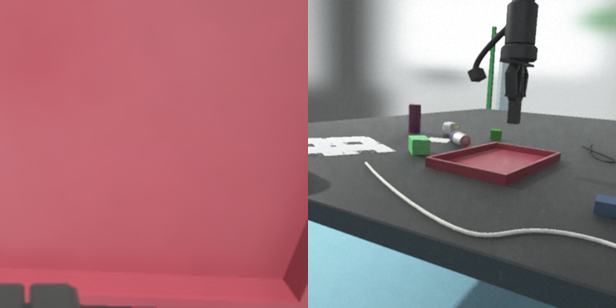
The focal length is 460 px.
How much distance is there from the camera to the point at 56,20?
0.498ft

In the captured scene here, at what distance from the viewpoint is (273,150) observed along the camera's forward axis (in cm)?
19.6

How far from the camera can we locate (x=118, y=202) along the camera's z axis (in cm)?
19.1

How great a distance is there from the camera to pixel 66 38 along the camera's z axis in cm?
15.6

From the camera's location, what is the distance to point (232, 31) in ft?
0.555

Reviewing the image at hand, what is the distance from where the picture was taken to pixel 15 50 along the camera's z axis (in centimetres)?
15.3
